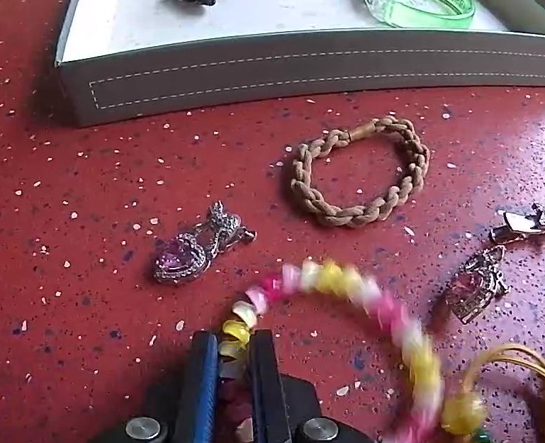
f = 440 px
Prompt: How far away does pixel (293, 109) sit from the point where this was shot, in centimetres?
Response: 19.5

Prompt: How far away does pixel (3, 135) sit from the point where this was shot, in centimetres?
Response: 18.7

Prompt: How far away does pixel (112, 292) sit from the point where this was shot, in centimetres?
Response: 14.1

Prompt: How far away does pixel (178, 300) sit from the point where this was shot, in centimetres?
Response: 14.0

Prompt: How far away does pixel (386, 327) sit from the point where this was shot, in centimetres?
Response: 13.6

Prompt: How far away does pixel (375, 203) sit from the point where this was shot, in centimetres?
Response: 15.6

